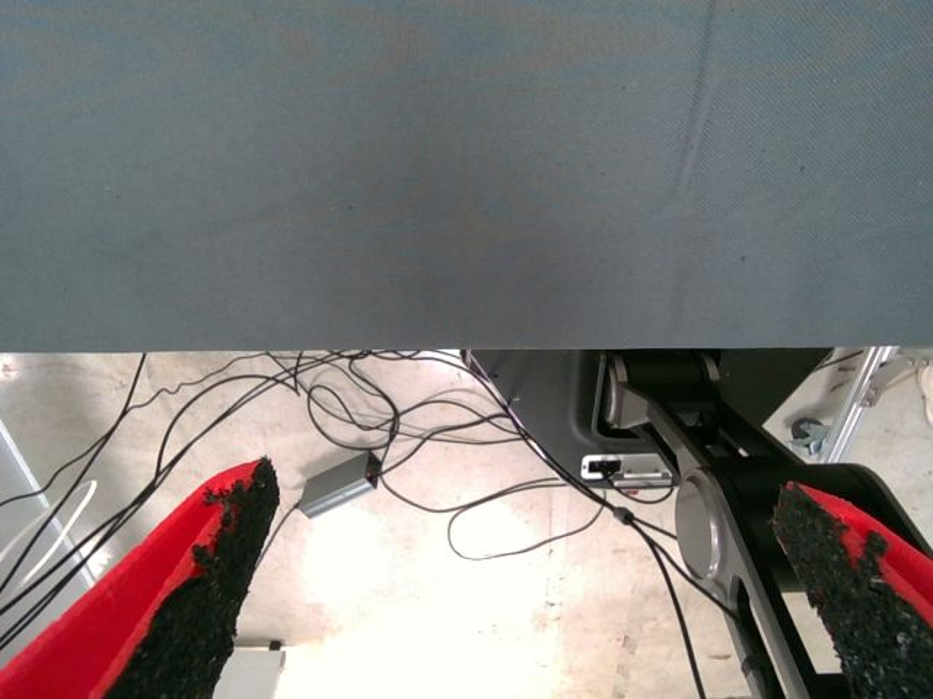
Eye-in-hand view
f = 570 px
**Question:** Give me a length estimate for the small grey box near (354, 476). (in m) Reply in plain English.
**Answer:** Looks like 0.24 metres.

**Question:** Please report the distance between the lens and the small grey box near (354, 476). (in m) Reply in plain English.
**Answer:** About 1.45 metres from the camera.

